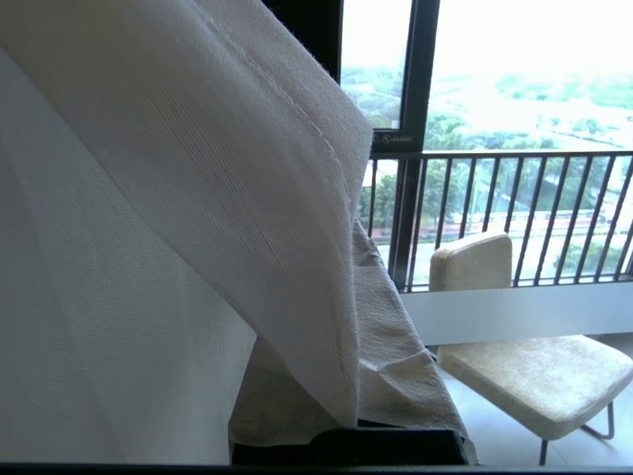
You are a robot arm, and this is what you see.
- Could you tell me how far apart pixel column 624, row 188 and pixel column 604, row 60 really are? No need to be exact.
- 2 ft
- How far does pixel column 566, row 67 lie from the point of view of this shot? No need to be exact.
- 6 ft
- distance from camera to pixel column 604, row 60? No need to be exact.
- 6 ft
- Depth estimate for pixel column 521, row 135, please. No need to be exact.
- 7 ft
